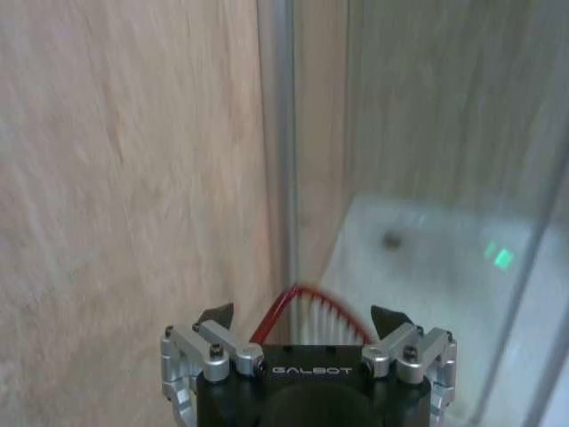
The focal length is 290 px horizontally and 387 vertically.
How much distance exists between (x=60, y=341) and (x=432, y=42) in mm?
449

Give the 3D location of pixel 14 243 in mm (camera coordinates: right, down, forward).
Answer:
(-180, 12, 187)

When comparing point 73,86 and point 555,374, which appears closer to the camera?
point 73,86

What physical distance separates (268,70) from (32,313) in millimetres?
337

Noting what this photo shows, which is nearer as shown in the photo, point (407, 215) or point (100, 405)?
point (100, 405)

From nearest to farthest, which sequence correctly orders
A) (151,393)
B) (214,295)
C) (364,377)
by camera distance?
(364,377), (151,393), (214,295)

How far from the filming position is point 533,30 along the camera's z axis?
12.47 inches

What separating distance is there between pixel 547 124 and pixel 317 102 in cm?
28.1

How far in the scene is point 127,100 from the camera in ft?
0.797

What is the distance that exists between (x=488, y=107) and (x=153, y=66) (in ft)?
1.249

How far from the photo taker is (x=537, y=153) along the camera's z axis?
1.148 feet

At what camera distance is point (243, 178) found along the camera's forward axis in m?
0.418

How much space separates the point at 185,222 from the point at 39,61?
0.547 ft

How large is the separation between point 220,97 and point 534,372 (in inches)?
22.29

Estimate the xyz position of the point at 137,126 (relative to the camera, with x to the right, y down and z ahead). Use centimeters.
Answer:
(-13.6, -6.2, 25.5)

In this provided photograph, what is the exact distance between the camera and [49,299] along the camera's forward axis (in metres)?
0.210

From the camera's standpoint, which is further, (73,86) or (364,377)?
(73,86)

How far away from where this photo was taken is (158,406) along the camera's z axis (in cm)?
32.8

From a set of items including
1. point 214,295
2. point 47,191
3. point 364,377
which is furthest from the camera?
point 214,295

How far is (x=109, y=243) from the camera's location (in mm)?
247

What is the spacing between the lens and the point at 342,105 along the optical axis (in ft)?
1.391

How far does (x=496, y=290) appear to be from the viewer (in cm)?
42.3

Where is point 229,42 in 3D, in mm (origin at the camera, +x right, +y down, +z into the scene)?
(-74, -162, 350)
